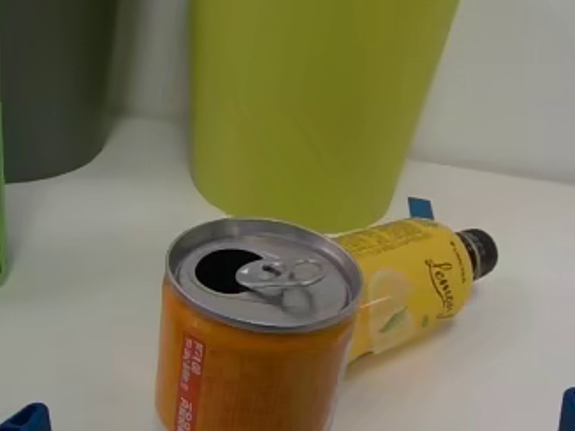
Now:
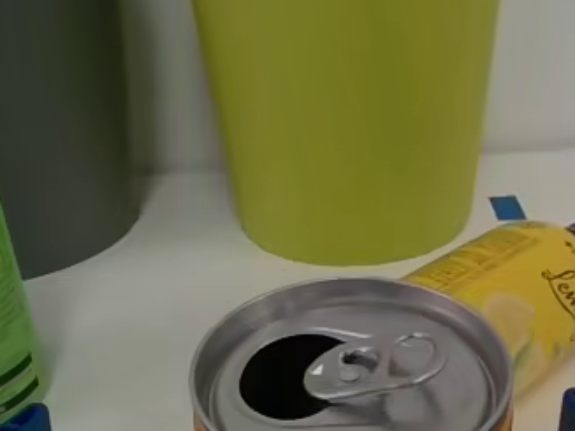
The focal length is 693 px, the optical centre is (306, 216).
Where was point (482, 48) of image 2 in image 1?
[425, 71]
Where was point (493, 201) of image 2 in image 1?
[410, 200]
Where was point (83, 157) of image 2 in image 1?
[66, 87]
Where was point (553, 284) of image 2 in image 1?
[432, 270]
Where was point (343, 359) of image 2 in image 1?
[262, 268]
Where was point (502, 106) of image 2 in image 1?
[437, 121]
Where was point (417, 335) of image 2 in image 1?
[310, 261]
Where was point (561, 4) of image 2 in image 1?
[504, 45]
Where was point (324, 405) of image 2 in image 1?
[245, 289]
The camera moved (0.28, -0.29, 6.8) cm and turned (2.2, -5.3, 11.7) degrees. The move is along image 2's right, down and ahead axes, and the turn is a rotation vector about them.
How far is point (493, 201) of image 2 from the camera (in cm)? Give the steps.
Same point in image 1: (410, 200)
Lens distortion: small
With the camera's turn undone = (410, 200) rotated by (-2.2, 5.3, -11.7) degrees = (473, 199)
Parallax in x = 473 - 493 = -20 px
Pixels from centre = 473 - 306 = 167 px
Depth = (focal length * move right - pixels from centre * move ahead) / parallax = (693 * 0.28 - 167 * 6.8) / (-20) = (194.04 - 1135.6) / (-20) = -941.56 / (-20) = 47.1 cm
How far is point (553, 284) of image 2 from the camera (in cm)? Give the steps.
Same point in image 1: (432, 270)
Lens distortion: small
With the camera's turn undone = (432, 270) rotated by (-2.2, 5.3, -11.7) degrees = (511, 264)
Parallax in x = 511 - 553 = -42 px
Pixels from centre = 511 - 306 = 205 px
Depth = (focal length * move right - pixels from centre * move ahead) / parallax = (693 * 0.28 - 205 * 6.8) / (-42) = (194.04 - 1394) / (-42) = -1199.96 / (-42) = 28.6 cm
